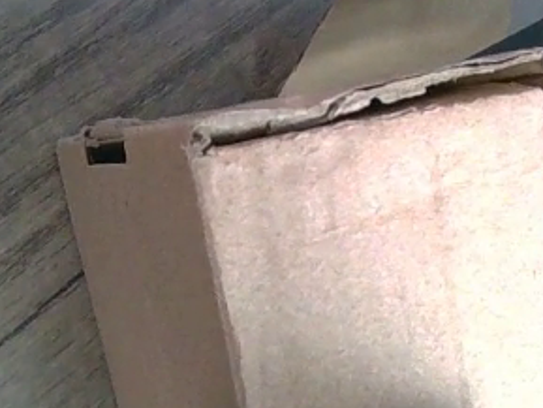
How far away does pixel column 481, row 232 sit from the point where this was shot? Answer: about 92 mm
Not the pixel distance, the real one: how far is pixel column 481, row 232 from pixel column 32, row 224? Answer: about 102 mm
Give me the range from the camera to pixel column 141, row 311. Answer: about 116 mm
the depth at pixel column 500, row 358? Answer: about 94 mm
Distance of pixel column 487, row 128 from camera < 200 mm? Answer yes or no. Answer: yes
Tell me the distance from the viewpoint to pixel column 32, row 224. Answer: about 159 mm
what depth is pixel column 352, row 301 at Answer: about 85 mm
